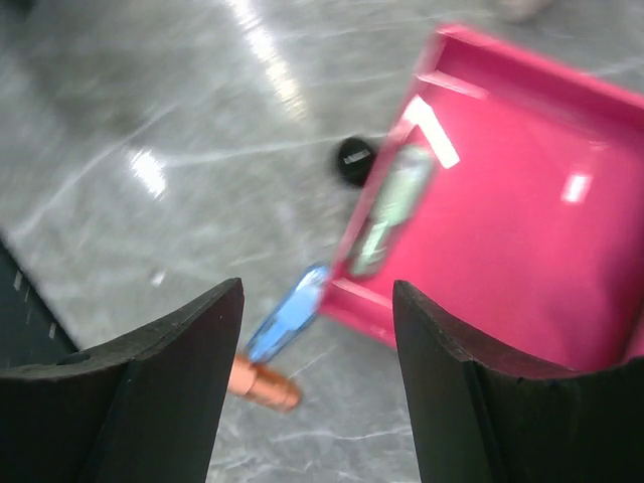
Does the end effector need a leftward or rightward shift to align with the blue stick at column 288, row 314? left
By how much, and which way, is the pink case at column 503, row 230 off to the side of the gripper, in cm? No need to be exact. right by 11
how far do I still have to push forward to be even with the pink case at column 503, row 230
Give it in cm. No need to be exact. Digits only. 8
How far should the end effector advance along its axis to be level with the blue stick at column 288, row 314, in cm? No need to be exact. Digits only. 6
